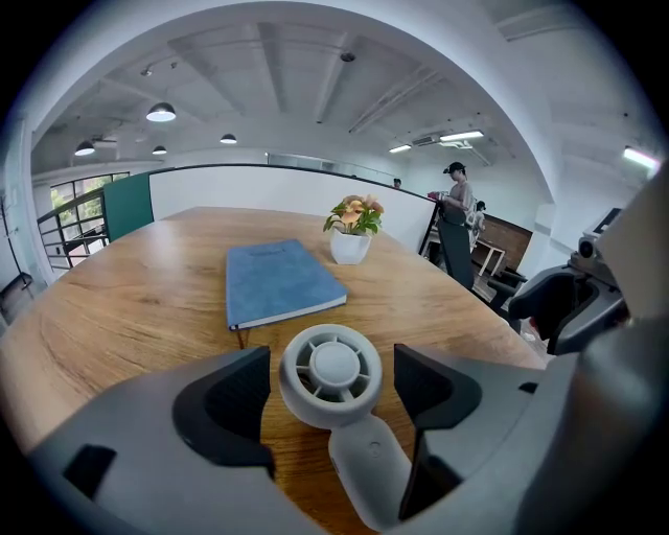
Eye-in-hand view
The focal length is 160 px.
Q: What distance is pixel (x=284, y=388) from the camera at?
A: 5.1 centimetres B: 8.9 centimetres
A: B
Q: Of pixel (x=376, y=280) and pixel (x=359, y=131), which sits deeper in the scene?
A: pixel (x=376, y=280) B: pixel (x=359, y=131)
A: B
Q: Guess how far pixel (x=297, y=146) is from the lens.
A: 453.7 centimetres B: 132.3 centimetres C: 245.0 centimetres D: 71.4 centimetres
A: A
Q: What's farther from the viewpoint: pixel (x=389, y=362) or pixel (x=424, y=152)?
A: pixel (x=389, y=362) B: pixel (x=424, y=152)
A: B
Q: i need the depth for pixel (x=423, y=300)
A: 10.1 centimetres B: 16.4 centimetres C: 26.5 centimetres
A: C
